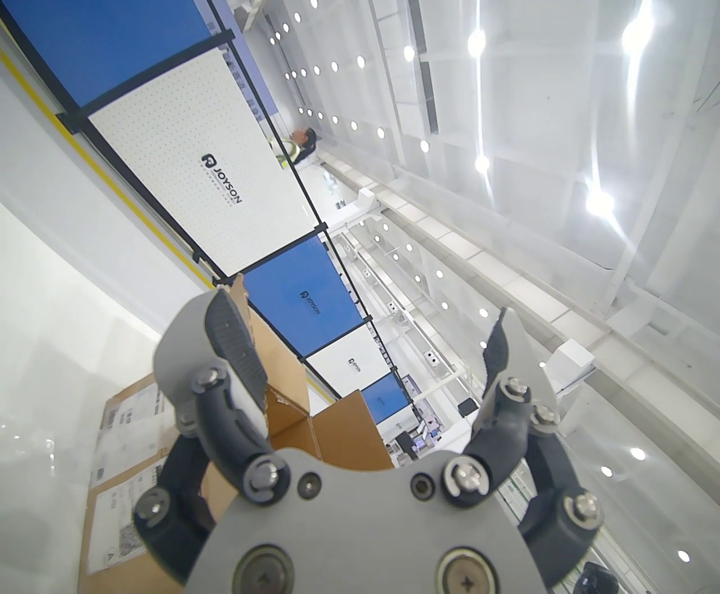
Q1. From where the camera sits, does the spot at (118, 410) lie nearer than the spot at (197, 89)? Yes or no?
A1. yes

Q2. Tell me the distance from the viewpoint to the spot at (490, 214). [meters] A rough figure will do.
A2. Its depth is about 5.7 m.

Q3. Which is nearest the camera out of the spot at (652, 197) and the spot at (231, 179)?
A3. The nearer one is the spot at (231, 179).

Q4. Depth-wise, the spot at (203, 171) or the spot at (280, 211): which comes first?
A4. The spot at (203, 171).

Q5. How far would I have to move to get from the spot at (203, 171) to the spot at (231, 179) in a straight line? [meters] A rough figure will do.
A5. 0.2 m or so.

